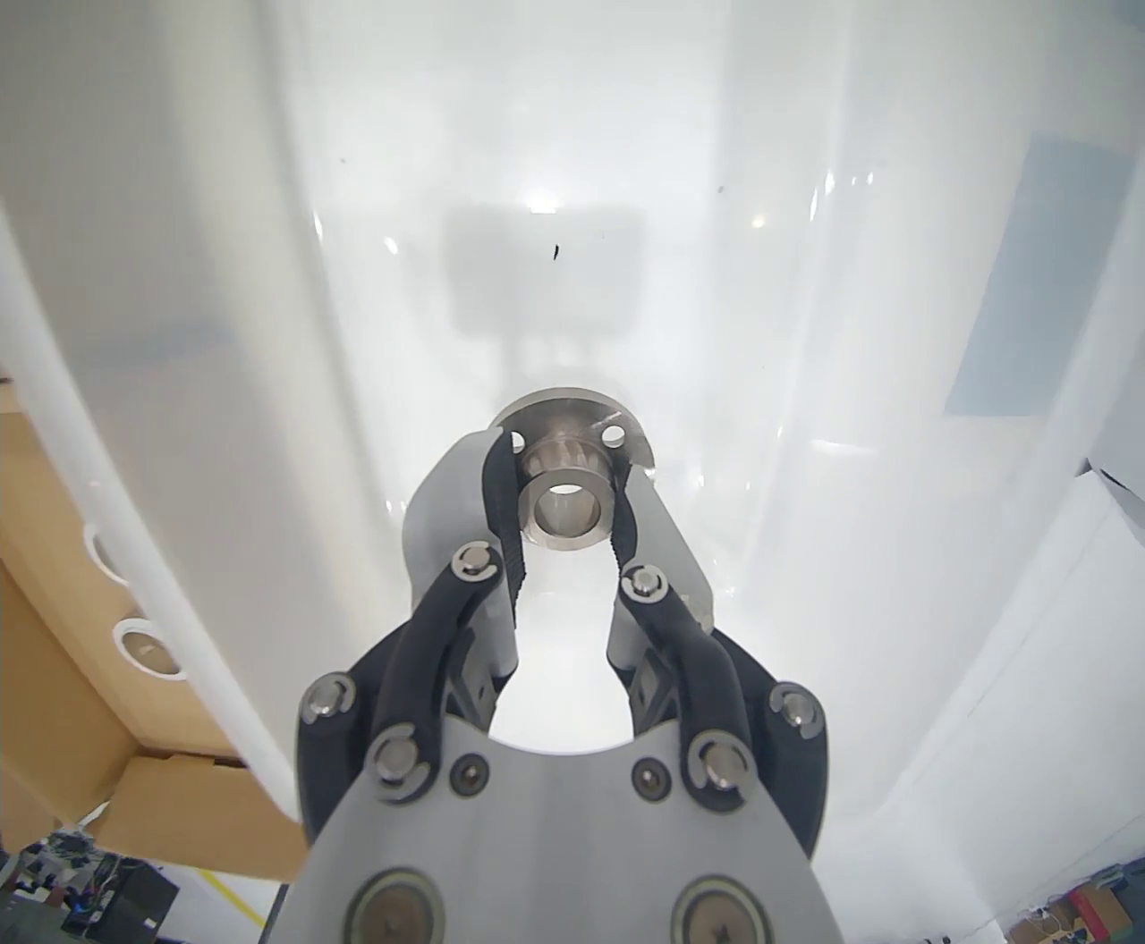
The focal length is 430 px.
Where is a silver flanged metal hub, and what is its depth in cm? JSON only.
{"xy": [574, 434], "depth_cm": 12.9}
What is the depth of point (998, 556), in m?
0.219
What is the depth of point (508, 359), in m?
0.161
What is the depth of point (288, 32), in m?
0.115
